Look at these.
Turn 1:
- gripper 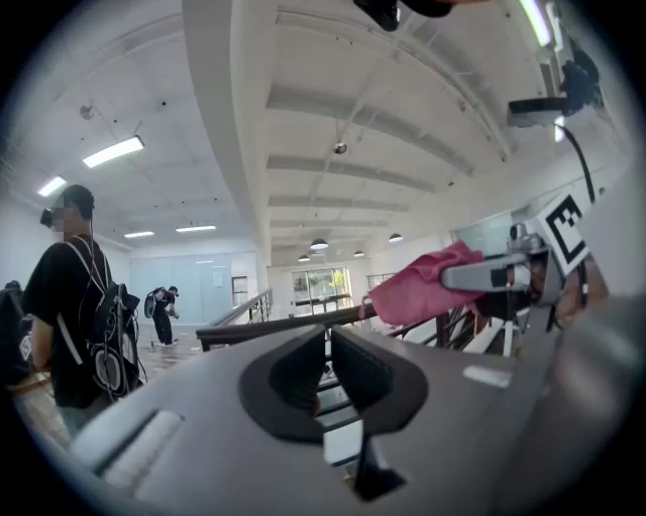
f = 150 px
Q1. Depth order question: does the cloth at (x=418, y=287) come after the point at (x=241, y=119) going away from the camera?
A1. Nope.

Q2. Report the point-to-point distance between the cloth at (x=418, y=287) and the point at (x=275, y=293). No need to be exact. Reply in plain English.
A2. A string stretched from the cloth at (x=418, y=287) to the point at (x=275, y=293) would measure 6.3 m.

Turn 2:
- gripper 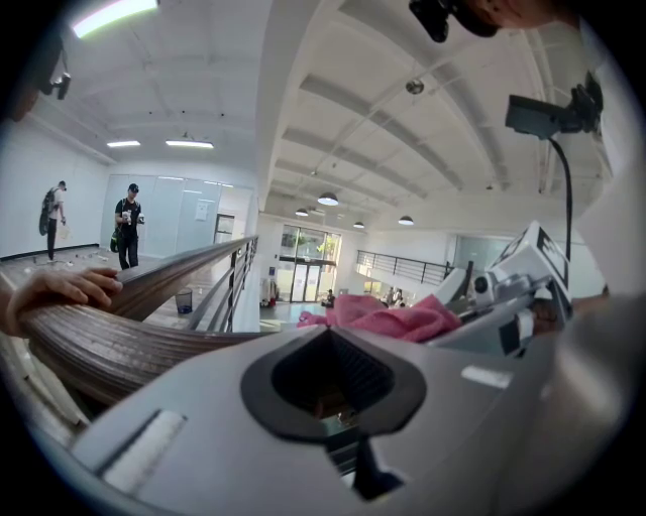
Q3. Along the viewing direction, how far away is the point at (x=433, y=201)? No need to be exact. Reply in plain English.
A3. As far as I can tell, the point at (x=433, y=201) is 5.0 m from the camera.

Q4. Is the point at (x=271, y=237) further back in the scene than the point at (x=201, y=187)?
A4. Yep.

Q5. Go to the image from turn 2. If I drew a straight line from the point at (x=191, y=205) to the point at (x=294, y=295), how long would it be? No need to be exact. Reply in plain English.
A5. The point at (x=294, y=295) lies at a distance from the point at (x=191, y=205) of about 6.3 m.

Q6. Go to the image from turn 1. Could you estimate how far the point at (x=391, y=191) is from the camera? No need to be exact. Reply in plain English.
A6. The point at (x=391, y=191) is at a depth of 4.7 m.

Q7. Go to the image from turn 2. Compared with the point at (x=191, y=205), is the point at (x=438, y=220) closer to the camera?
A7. Nope.

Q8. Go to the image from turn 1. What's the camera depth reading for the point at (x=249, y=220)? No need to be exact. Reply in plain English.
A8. From the lens, the point at (x=249, y=220) is about 2.0 m away.

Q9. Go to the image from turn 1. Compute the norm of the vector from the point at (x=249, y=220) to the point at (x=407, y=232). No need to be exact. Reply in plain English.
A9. The point at (x=249, y=220) and the point at (x=407, y=232) sit about 6.3 m from each other.

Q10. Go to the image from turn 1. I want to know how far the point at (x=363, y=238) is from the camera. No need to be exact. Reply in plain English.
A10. The point at (x=363, y=238) sits 6.9 m from the camera.

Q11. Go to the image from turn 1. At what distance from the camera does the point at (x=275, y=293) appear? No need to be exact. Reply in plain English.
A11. The photo places the point at (x=275, y=293) at a depth of 5.9 m.

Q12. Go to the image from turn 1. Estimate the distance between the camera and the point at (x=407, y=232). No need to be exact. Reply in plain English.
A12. The scene depth at the point at (x=407, y=232) is 6.1 m.

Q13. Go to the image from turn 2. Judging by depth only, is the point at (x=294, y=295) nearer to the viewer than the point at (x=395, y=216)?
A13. Nope.

